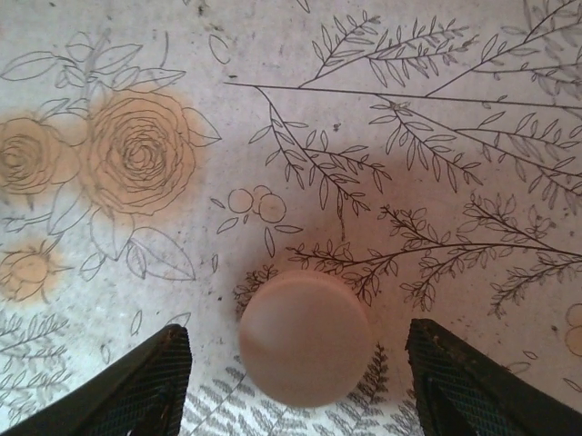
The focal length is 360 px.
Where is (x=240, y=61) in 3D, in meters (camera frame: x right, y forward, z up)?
(-0.017, 0.114, 0.052)

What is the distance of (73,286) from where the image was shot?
11.8 centimetres

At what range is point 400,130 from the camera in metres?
0.111

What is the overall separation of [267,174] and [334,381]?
6.4cm

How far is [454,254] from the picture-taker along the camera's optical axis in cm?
11.0

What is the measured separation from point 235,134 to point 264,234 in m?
0.034

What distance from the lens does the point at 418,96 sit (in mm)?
110

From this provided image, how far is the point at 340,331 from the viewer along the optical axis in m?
0.094

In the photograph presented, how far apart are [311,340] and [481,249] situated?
6.1 centimetres

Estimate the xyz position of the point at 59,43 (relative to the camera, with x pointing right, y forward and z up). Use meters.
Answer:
(-0.078, 0.118, 0.060)

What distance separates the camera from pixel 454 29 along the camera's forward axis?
4.31 inches

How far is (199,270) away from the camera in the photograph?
0.378ft

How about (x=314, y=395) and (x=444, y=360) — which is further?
(x=314, y=395)

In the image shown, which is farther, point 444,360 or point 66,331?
point 66,331

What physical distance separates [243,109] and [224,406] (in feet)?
0.318

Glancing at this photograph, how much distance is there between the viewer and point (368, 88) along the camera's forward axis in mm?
111

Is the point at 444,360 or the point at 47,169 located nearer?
the point at 444,360

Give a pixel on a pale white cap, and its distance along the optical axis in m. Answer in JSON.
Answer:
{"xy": [305, 338], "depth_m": 0.094}
